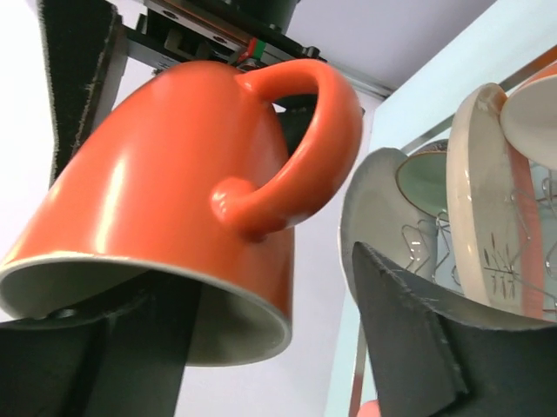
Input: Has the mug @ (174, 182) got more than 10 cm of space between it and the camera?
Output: Nope.
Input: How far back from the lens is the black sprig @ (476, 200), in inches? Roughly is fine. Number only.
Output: 8
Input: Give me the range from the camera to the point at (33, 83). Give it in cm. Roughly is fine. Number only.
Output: 59
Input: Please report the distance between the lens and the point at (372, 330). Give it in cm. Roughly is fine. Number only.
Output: 12
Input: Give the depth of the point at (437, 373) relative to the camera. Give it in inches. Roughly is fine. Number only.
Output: 3
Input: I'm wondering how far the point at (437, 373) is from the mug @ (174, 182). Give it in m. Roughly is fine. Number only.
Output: 0.07
